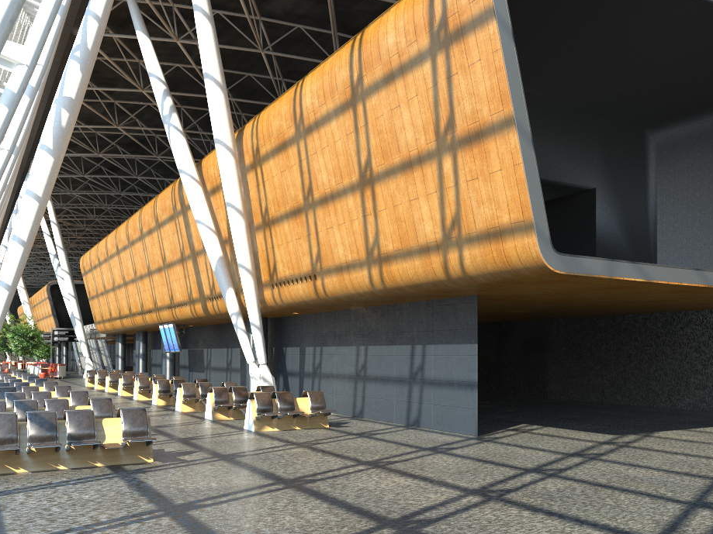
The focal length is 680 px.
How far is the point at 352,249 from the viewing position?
15362 millimetres

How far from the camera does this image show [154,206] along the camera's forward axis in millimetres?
28010

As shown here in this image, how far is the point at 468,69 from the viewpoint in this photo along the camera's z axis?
1129cm

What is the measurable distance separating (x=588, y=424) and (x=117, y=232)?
84.5 ft

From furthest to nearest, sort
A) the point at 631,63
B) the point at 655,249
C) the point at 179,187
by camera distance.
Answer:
the point at 179,187, the point at 655,249, the point at 631,63

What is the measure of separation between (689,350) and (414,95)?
47.1ft

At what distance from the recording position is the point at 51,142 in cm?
1692

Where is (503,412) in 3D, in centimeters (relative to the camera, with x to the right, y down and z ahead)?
(441, 437, 2016)

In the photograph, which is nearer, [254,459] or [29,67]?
[29,67]

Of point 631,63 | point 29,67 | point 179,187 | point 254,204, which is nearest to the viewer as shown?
point 29,67

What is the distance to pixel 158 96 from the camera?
22481 millimetres

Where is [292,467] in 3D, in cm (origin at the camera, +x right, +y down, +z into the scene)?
(-100, 310, 1032)

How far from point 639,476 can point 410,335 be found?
25.6 ft

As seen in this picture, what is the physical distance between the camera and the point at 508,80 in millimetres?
10647

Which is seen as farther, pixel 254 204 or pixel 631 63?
pixel 254 204

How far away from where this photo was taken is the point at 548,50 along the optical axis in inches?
607

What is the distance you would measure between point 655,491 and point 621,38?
10.2 m

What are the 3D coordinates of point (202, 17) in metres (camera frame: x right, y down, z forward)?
(-3.93, -6.35, 18.43)

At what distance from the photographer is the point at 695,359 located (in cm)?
2134

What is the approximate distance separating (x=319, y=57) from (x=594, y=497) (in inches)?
1352

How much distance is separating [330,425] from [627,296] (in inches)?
296

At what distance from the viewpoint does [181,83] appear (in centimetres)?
4171

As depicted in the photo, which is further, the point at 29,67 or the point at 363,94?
the point at 363,94
